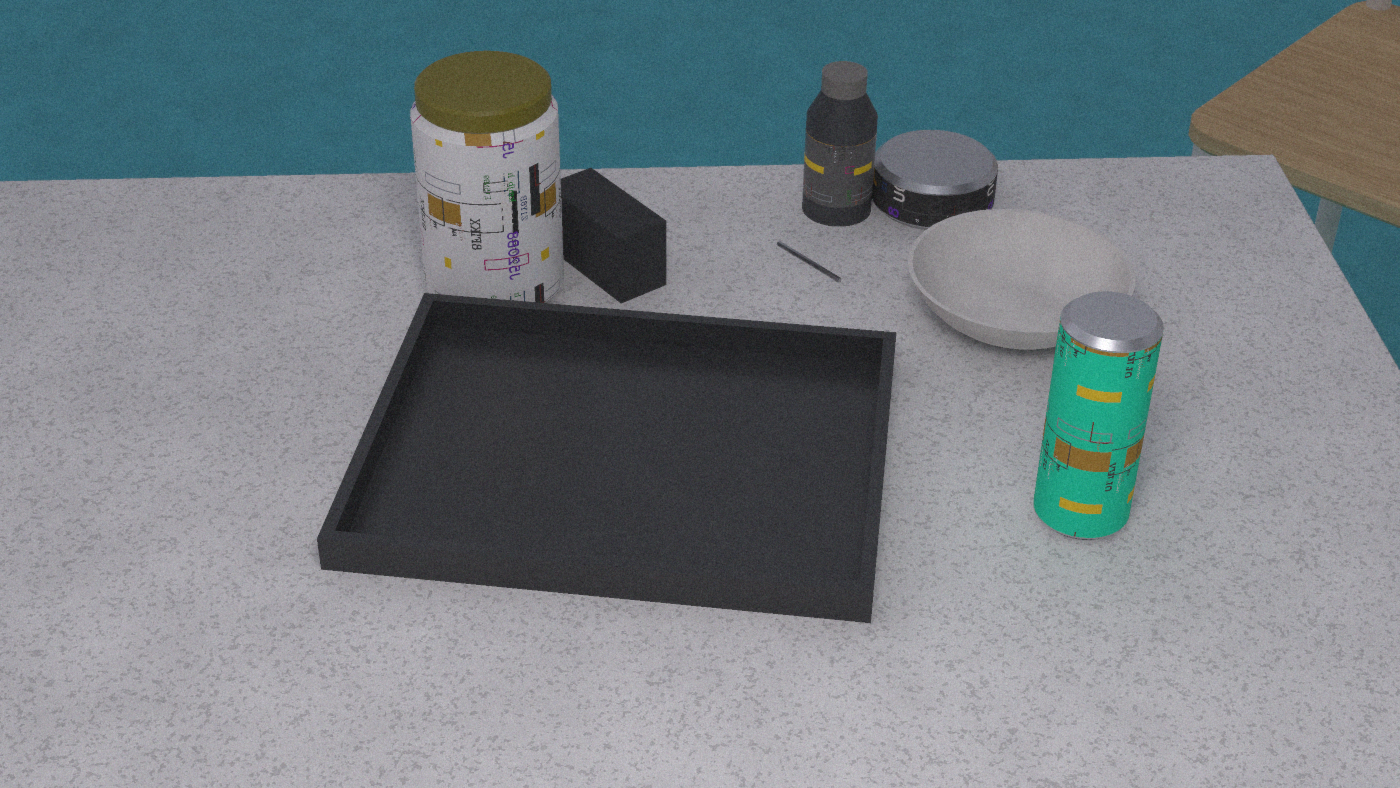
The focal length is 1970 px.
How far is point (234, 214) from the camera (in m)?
1.35
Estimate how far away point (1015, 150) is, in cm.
294.7
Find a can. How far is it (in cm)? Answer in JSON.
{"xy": [1096, 414], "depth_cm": 102.9}
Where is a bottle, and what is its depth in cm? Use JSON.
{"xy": [840, 148], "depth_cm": 130.6}
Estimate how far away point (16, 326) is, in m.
1.24
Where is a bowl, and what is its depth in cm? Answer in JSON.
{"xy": [1013, 273], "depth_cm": 128.8}
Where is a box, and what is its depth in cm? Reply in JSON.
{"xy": [612, 236], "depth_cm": 124.1}
